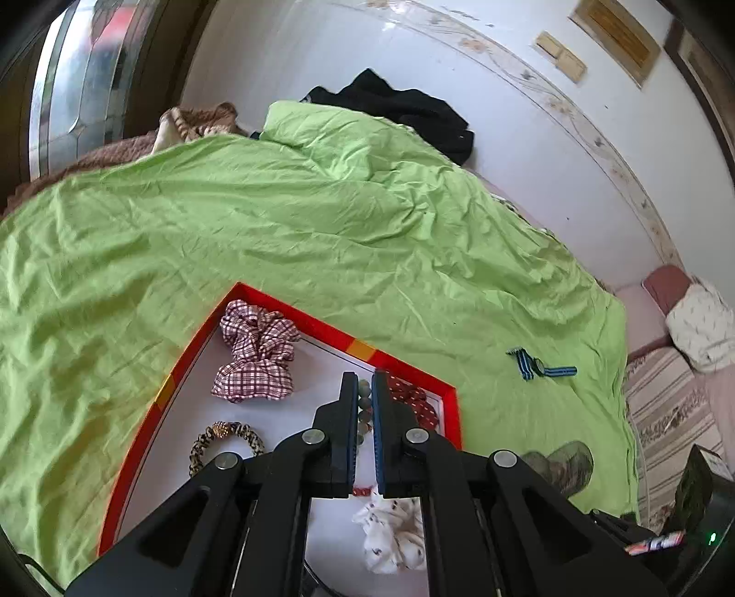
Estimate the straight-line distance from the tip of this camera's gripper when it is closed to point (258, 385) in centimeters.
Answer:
10.0

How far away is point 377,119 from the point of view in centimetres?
48.5

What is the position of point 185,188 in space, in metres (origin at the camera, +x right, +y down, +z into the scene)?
(-0.261, -0.172, 0.322)

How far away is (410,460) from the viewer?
0.072m

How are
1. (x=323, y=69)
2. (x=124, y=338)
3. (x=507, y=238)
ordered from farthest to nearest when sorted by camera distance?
(x=323, y=69) > (x=507, y=238) > (x=124, y=338)

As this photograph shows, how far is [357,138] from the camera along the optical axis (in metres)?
0.472

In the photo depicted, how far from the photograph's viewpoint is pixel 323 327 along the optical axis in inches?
10.66

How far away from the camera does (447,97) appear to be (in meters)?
0.594

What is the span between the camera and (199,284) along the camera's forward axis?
0.244 meters

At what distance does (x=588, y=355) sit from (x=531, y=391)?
0.893 ft

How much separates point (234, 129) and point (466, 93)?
1.982 ft

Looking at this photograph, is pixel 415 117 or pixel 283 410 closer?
pixel 283 410

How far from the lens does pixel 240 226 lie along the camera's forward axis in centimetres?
33.4

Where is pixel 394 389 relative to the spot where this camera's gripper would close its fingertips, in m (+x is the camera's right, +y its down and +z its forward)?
(0.027, 0.042, 0.124)

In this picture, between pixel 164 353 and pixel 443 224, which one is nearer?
pixel 164 353

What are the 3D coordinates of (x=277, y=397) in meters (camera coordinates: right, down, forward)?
(-0.065, 0.067, 0.193)

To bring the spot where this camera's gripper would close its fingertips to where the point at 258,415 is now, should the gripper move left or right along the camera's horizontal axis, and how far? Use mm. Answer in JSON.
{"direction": "left", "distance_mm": 85}

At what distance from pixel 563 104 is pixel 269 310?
0.915 metres

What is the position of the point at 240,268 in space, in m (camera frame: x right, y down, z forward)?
(-0.136, -0.041, 0.285)

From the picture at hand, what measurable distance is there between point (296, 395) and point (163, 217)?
27.0 cm

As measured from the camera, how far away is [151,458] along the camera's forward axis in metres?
0.132

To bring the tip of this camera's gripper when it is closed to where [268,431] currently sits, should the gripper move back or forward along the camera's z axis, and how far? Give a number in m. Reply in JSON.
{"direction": "forward", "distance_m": 0.067}

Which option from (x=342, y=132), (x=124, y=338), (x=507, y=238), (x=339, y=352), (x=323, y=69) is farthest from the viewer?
(x=323, y=69)

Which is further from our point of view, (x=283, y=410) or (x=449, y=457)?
(x=283, y=410)

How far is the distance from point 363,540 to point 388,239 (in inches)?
17.67

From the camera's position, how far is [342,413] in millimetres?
90

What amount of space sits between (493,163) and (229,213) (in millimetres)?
716
